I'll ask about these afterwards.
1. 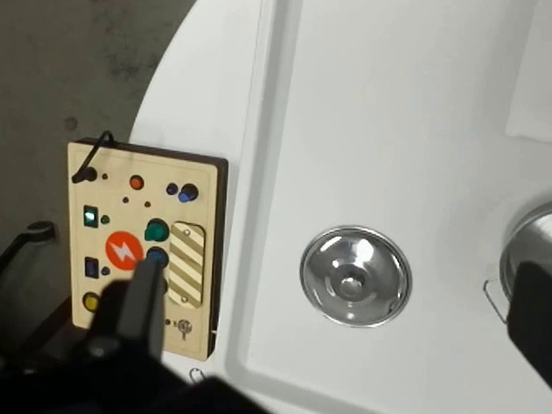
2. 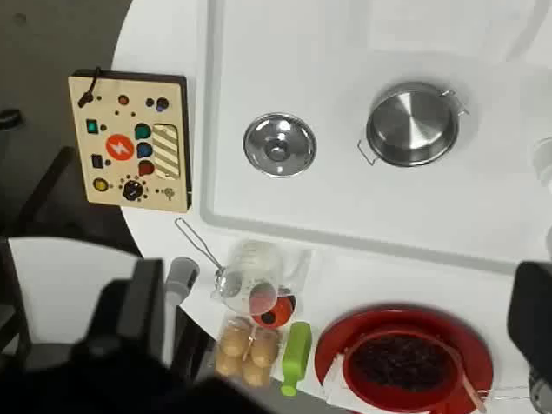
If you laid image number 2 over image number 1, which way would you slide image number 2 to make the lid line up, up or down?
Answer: down
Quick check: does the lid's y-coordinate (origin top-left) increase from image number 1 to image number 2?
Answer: no
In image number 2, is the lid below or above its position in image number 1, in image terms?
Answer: above
